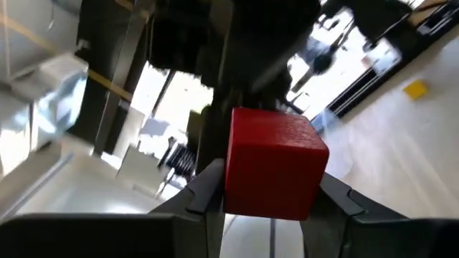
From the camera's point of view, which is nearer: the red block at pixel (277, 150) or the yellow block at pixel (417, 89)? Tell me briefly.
It looks like the red block is nearer.

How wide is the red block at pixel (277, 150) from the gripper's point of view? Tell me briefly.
3.0 centimetres

